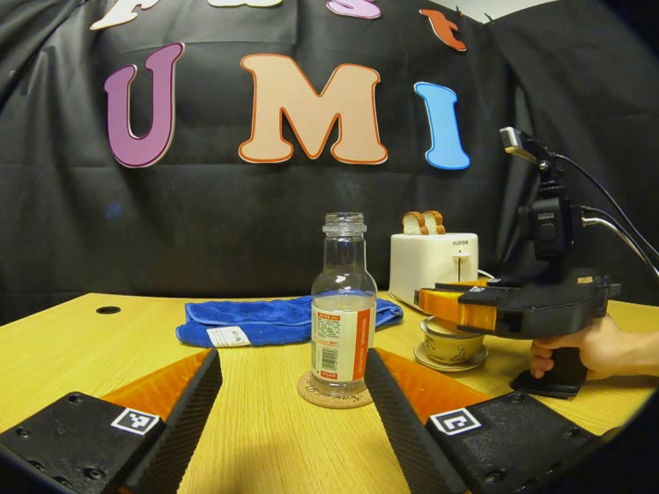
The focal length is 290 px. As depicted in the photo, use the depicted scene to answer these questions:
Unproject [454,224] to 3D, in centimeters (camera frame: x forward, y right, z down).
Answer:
(68.2, 32.7, -6.3)

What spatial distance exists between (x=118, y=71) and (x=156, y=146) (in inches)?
11.61

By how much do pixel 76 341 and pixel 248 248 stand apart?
0.400 meters

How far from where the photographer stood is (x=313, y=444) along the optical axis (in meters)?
0.173

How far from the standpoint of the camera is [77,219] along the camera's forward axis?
44.0cm

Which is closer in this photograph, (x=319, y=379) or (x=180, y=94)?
(x=319, y=379)

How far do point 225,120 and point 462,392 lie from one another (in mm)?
603

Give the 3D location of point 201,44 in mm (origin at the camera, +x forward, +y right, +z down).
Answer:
(445, -284, -543)

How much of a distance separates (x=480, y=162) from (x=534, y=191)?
284 millimetres

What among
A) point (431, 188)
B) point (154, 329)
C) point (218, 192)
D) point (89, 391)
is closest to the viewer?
point (89, 391)

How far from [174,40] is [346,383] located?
82.9 centimetres

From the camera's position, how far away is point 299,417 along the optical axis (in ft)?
0.692

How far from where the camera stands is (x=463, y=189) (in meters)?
0.679

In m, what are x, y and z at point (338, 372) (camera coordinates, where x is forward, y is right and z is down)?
(0.236, 0.012, 0.130)

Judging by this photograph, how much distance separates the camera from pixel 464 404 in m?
0.086

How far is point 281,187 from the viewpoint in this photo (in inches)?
21.76

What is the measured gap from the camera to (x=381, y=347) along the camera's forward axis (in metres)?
0.365

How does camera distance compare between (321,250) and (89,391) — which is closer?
(89,391)

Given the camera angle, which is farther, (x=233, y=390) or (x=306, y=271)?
(x=306, y=271)

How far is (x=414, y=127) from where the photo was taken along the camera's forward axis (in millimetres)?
624

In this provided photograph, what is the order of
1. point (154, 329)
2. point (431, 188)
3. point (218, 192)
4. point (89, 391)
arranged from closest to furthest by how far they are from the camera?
point (89, 391) < point (154, 329) < point (218, 192) < point (431, 188)

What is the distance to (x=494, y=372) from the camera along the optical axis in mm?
255

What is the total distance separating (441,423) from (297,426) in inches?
7.10
